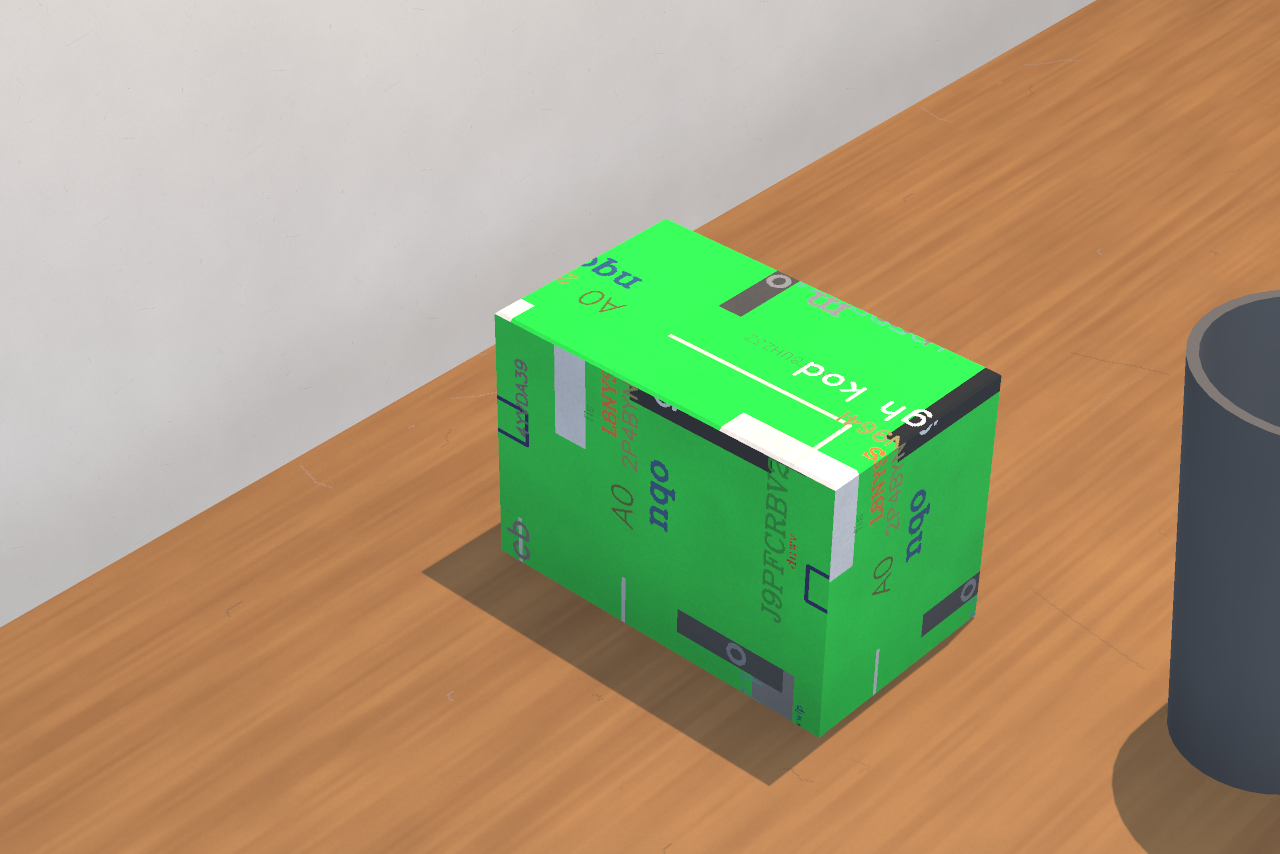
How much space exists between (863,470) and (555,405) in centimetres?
9.5

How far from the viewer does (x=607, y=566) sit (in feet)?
2.207

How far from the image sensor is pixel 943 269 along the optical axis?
83.1 centimetres

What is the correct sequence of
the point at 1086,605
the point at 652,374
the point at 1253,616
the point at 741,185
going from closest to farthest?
the point at 1253,616 → the point at 652,374 → the point at 1086,605 → the point at 741,185

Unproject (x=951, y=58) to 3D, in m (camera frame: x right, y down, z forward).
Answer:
(0.124, -0.147, 0.998)

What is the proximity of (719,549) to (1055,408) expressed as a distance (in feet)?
0.563

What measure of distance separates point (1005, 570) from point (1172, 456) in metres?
0.079

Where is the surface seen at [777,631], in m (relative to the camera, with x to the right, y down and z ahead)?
(0.035, 0.052, 0.634)

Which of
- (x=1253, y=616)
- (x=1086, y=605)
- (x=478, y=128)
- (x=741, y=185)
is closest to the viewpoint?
(x=1253, y=616)

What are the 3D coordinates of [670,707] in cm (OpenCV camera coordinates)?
(0.8, 7.3, 65.2)

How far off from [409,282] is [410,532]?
0.116 m

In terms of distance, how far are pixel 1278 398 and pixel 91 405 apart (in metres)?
0.328

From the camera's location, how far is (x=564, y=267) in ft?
2.816

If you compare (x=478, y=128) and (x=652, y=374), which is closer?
(x=652, y=374)

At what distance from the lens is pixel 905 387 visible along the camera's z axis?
2.070 ft

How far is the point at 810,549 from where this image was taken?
2.007 ft

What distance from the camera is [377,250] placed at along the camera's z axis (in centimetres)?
78.1

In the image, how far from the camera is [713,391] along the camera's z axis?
62.9 cm

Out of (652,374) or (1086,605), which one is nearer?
(652,374)

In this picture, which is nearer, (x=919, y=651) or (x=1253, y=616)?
(x=1253, y=616)

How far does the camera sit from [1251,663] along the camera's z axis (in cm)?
60.1

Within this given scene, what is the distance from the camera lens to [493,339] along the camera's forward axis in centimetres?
84.4

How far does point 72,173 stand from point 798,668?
0.236 m
